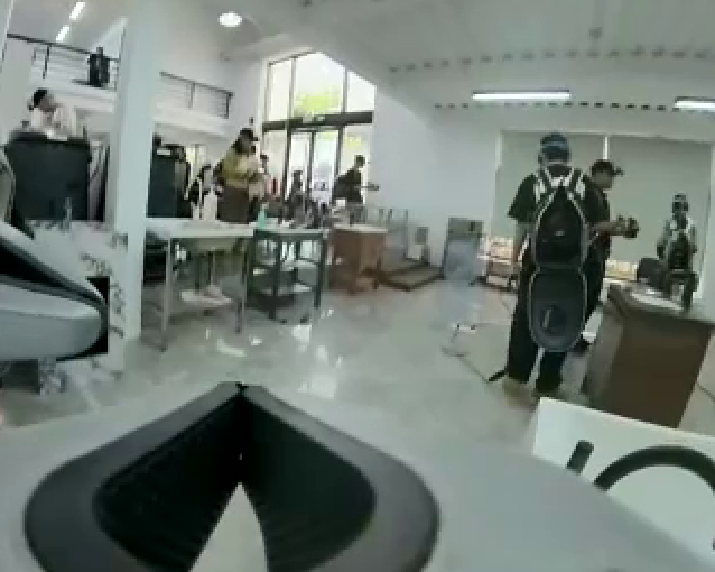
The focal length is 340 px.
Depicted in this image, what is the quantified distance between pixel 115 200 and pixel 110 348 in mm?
891

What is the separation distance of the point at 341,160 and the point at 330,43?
1.97 metres

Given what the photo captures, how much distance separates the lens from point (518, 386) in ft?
8.01

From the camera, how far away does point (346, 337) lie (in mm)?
2811

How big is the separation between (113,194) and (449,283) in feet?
16.02

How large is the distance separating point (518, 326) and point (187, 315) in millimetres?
2436

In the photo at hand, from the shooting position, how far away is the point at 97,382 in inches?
55.12

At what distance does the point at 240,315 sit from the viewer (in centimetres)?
249.5

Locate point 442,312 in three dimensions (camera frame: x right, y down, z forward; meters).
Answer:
(0.946, 0.305, 3.961)

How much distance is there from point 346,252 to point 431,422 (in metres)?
2.51

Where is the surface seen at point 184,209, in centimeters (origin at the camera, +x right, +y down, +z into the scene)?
(-136.8, -59.3, 242.2)

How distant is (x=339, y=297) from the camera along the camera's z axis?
3.87 meters

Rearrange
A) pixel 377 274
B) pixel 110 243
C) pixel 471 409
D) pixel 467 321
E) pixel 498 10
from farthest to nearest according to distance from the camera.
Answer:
pixel 377 274 > pixel 467 321 > pixel 498 10 > pixel 471 409 > pixel 110 243

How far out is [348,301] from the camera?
3800 mm

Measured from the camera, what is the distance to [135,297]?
6.115 feet

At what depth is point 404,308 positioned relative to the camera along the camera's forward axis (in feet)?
12.85

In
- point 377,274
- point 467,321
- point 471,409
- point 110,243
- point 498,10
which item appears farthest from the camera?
point 377,274

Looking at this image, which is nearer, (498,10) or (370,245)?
(498,10)

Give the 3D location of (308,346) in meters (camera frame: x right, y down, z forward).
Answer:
(-0.349, 0.451, 2.523)

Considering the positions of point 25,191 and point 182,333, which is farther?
point 182,333

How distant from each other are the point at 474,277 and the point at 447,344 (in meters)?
2.73

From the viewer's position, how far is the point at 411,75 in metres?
3.96

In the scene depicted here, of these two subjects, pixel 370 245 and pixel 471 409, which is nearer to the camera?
pixel 471 409
